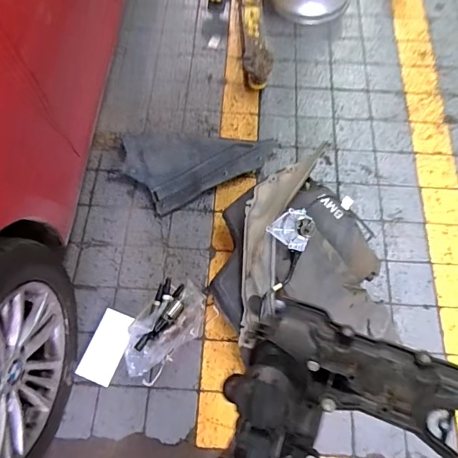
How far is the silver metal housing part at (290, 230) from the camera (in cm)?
126.5
